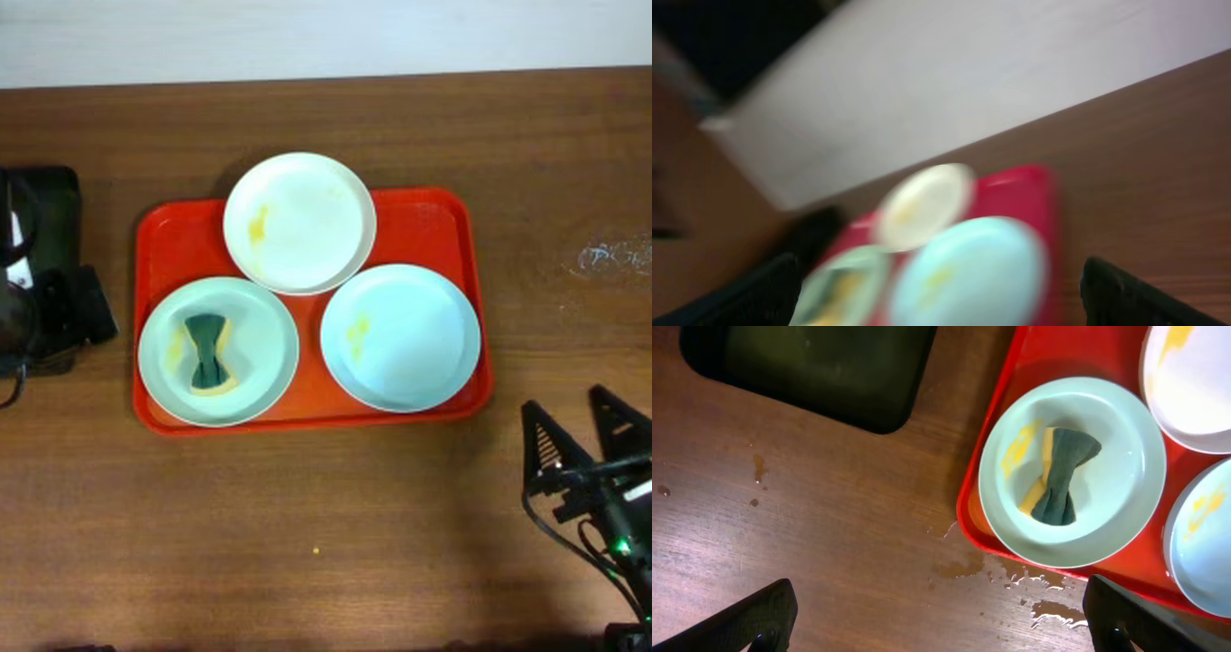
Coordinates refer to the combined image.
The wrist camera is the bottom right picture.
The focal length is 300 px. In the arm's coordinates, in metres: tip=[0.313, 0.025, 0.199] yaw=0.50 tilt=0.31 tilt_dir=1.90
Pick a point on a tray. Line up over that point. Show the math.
Tray: pixel (971, 512)
Spot straight below the gripper: (929, 493)
Gap right in the image ≈ 0.043 m
Gap up in the image ≈ -0.021 m
Image right, in the arm's axes = (cos(yaw), sin(yaw)) = (cos(0.50), sin(0.50)) = (0.878, 0.479)
Image up, in the arm's axes = (-sin(yaw), cos(yaw)) = (-0.479, 0.878)
Move = gap right × image right + gap up × image up = 0.043 × (0.878, 0.479) + (-0.021) × (-0.479, 0.878) = (0.048, 0.002) m
Target = tip + move = (0.313, 0.025) + (0.048, 0.002) = (0.361, 0.027) m
Length of the move = √(0.048² + 0.002²) = 0.048 m
Lined up already (within 0.02 m)? 0.048 ≥ 0.02, so no
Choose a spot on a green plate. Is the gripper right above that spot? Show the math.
Green plate: pixel (1118, 497)
Spot straight below the gripper: (929, 493)
Gap right in the image ≈ 0.201 m
Gap up in the image ≈ -0.004 m
Image right, in the arm's axes = (cos(yaw), sin(yaw)) = (cos(0.50), sin(0.50)) = (0.878, 0.479)
Image up, in the arm's axes = (-sin(yaw), cos(yaw)) = (-0.479, 0.878)
Move = gap right × image right + gap up × image up = 0.201 × (0.878, 0.479) + (-0.004) × (-0.479, 0.878) = (0.178, 0.093) m
Target = tip + move = (0.313, 0.025) + (0.178, 0.093) = (0.491, 0.118) m
Length of the move = √(0.178² + 0.093²) = 0.201 m
Lined up (within 0.02 m)? 0.201 ≥ 0.02, so no
